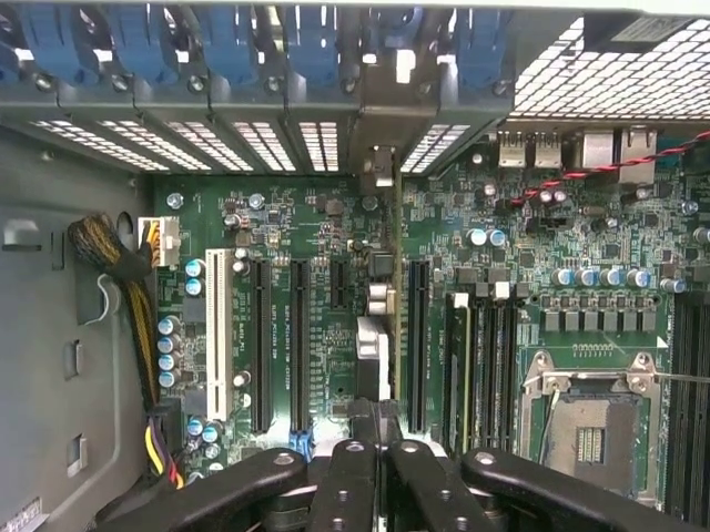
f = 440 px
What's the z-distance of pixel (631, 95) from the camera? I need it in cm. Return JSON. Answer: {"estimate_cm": 16}
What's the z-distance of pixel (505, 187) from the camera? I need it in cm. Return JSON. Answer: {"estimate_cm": 23}
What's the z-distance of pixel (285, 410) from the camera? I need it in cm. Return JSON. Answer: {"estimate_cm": 23}
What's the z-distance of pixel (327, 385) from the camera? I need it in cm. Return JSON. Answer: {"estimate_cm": 23}
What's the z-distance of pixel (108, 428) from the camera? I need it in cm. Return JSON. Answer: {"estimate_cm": 19}
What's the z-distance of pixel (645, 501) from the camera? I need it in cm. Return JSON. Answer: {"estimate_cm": 24}
